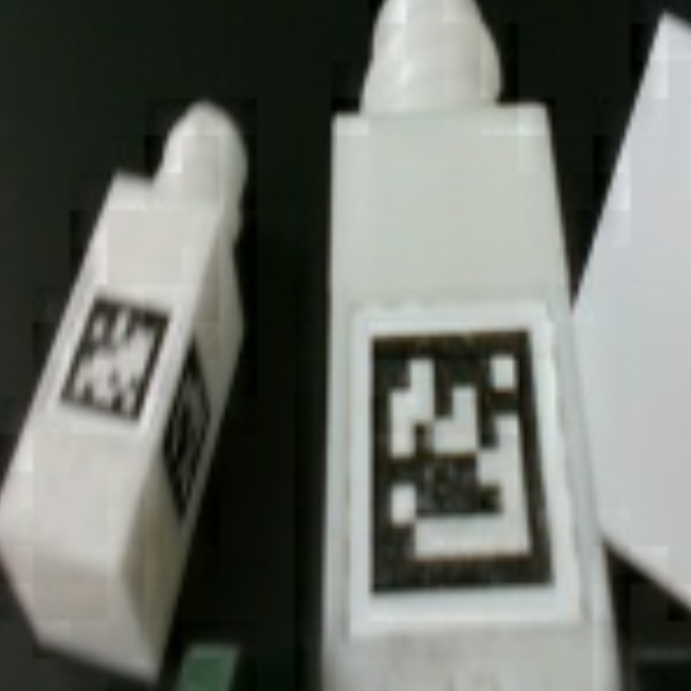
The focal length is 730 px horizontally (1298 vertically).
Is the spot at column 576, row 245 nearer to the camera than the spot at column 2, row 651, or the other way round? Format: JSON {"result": "spot at column 2, row 651"}
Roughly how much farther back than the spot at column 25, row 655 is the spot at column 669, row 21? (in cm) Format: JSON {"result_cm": 7.1}
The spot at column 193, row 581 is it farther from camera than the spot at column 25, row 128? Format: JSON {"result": false}
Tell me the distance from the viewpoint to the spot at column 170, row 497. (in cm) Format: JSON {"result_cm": 18.1}
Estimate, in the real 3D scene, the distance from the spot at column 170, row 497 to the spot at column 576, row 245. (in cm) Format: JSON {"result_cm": 12.6}
